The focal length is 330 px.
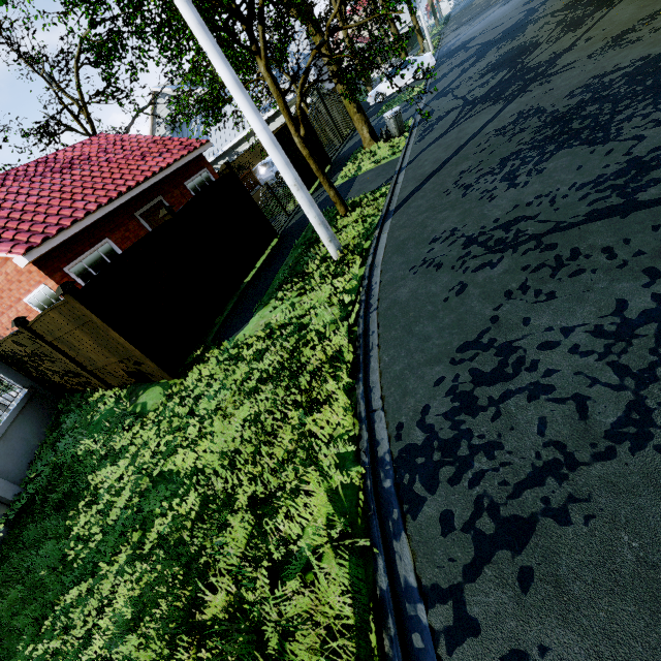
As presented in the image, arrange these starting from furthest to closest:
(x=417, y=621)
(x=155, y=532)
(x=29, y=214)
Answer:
(x=29, y=214), (x=155, y=532), (x=417, y=621)

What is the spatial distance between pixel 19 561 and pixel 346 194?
11.1m

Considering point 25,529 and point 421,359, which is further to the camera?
point 25,529

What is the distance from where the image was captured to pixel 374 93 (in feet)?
72.2

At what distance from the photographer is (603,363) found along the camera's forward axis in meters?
2.80

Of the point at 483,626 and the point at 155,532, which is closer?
the point at 483,626

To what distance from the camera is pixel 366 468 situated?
10.7 ft

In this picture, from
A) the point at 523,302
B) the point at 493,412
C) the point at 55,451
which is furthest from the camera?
the point at 55,451

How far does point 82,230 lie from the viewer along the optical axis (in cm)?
1134

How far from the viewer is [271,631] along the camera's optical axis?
2.60 meters

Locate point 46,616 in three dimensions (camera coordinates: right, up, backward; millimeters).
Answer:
(-3512, -3537, -4094)

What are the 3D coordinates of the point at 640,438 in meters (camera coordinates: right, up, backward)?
(2.17, -0.75, -2.31)

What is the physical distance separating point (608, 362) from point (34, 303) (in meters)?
15.6

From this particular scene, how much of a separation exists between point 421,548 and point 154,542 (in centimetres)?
336

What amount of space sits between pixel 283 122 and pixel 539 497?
26.4 meters

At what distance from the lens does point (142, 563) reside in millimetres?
4035

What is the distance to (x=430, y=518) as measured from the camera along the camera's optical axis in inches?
105

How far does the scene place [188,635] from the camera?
112 inches

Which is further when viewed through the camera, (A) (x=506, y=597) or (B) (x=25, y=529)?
(B) (x=25, y=529)

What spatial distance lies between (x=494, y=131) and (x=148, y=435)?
1005 cm

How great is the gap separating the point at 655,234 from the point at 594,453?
2.60 metres

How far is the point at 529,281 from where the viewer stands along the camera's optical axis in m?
3.91

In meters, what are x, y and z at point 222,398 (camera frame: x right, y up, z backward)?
(-1.84, -1.15, -5.62)
